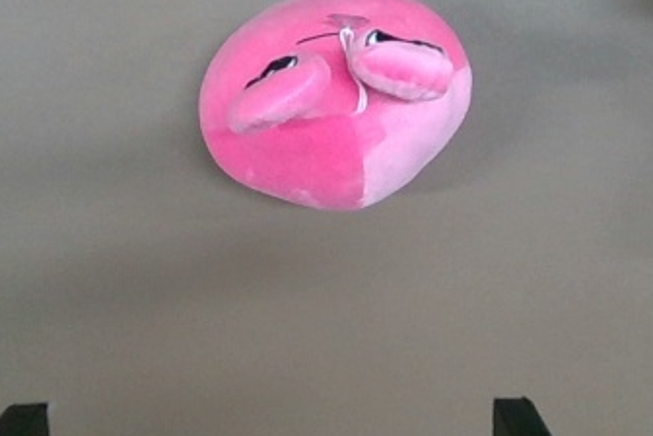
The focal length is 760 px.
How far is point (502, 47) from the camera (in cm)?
58.4
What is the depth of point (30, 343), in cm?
64.6
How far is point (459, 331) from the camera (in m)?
0.624
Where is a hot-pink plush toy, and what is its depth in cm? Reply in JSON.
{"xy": [337, 92], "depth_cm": 44.2}
